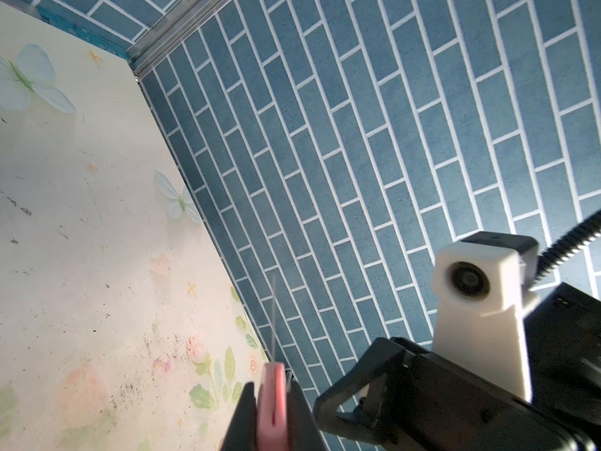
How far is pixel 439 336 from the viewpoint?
155 millimetres

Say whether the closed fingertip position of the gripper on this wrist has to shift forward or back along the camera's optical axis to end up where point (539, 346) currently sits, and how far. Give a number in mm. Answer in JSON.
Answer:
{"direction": "forward", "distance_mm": 35}

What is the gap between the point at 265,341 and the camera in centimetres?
61.0

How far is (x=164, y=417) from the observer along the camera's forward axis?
0.890ft

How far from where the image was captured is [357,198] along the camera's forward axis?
50.4 cm

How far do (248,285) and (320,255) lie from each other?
0.188 meters

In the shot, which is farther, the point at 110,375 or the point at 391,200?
the point at 391,200

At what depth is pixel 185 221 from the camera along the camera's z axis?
0.444 metres

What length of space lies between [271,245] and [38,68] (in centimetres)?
43.1

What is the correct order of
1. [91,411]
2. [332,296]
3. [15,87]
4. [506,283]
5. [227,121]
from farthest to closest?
[332,296]
[227,121]
[15,87]
[91,411]
[506,283]

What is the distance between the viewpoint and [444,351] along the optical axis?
0.153m

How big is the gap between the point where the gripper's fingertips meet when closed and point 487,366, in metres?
0.117

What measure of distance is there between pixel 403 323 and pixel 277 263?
0.945 ft

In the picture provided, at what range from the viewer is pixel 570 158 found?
44.3cm

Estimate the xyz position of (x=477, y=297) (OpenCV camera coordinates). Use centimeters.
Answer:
(8.5, 3.3, 13.3)

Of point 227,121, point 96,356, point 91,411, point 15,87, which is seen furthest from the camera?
point 227,121

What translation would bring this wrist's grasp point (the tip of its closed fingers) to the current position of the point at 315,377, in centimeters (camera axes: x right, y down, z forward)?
(4.7, 29.4, 52.1)

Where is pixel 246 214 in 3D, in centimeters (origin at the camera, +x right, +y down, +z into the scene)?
(-12.1, -2.1, 55.0)

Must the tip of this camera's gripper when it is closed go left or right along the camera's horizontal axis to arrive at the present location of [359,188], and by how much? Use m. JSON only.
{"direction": "right", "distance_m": 0.120}

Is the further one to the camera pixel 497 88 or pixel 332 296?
pixel 332 296

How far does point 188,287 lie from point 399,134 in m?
0.432

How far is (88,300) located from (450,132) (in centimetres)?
55.9

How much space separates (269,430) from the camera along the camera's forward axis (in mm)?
65

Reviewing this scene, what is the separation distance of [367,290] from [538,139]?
1.133ft

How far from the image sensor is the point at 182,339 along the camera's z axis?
0.340 metres

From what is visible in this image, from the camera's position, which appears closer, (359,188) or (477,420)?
(477,420)

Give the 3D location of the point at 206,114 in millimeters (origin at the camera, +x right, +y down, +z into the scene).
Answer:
(-199, -213, 522)
